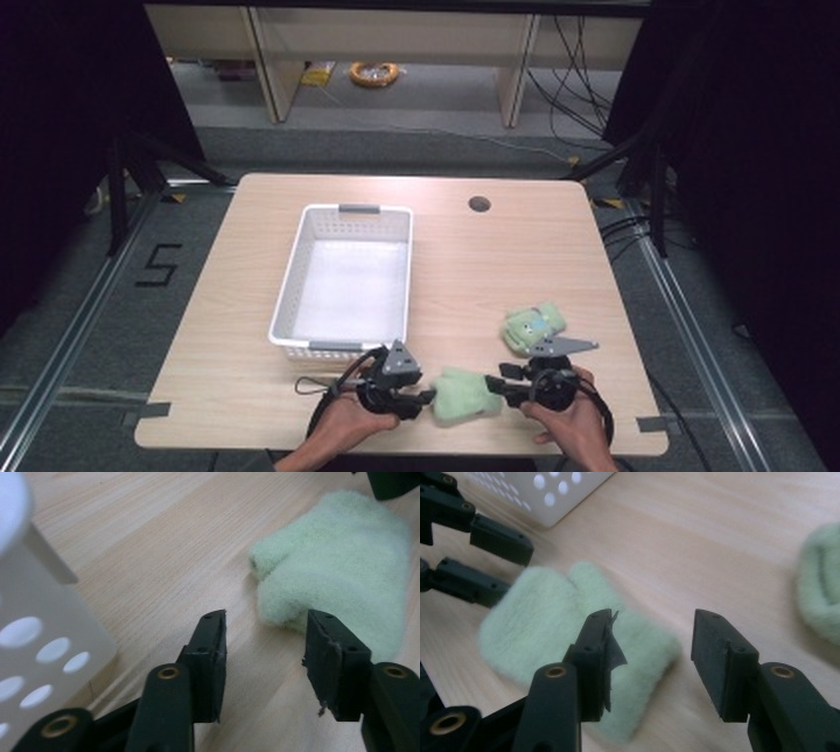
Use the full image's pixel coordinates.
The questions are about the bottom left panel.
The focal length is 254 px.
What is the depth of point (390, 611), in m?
0.105
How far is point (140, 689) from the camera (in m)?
0.108
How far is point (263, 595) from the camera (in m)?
0.109
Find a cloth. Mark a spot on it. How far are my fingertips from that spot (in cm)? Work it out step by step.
Where the fingertips would meet: pixel (268, 628), depth ≈ 11.4 cm
Cloth: pixel (343, 559), depth ≈ 11.7 cm
Forward = object depth - fingertip depth = 11.7 - 11.4 = 0.3 cm
Right of the fingertips ≈ 3.5 cm
Down from the fingertips ≈ -3.2 cm
Distance = √(forward² + right² + down²) = √(0.3² + 3.5² + (-3.2)²) = 4.8 cm
